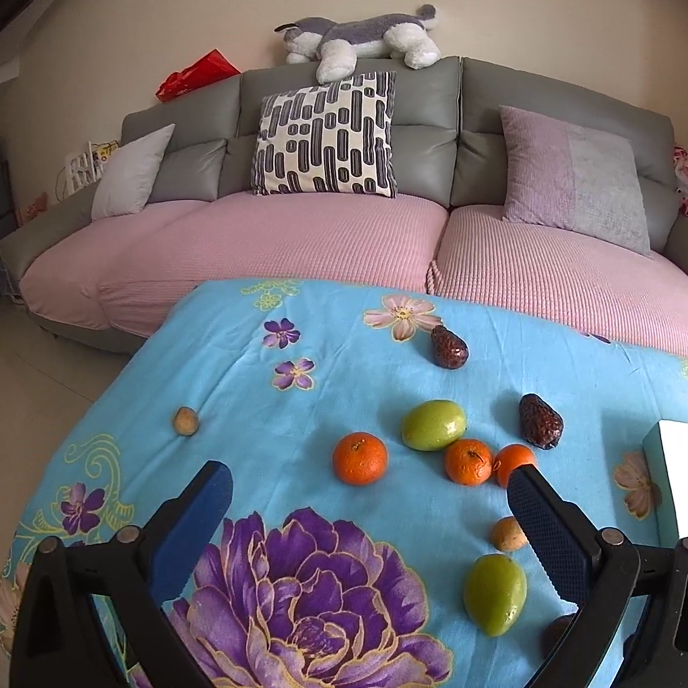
To get to the blue floral cloth at pixel column 321, row 581 in this view, which way must the wrinkled dark-brown date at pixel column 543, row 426 slide, left or right?
left
Which side of the blue floral cloth at pixel column 321, row 581 is the green apple-like fruit at pixel column 431, row 426 on in the image, left or right?
right
If the wrinkled dark-brown date is your reference, is the small tan round fruit at pixel column 506, row 535 up or down in this image?
down
